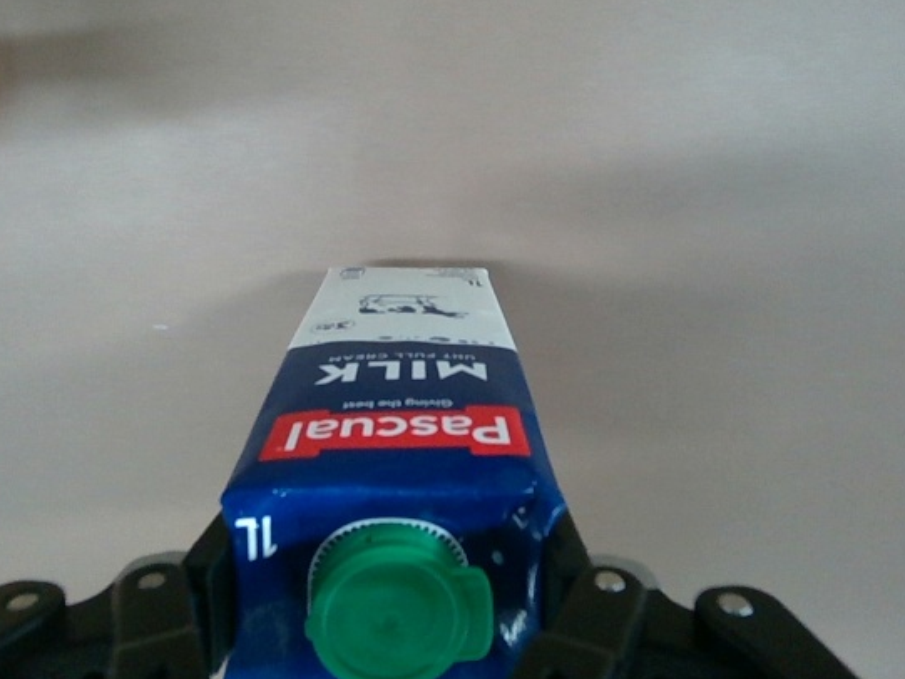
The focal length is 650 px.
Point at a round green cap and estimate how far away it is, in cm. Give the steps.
Position in the image: (402, 612)
Edges: (310, 605), (490, 605)
Span in pixels = 490 - 310 = 180 px
Actual span ≈ 3.2 cm
Distance = focal length × actual span / span in pixels = 650 × 3.2 / 180 = 11.6 cm
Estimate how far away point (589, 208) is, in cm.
34.6
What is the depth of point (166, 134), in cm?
33.1
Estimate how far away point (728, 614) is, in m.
0.10
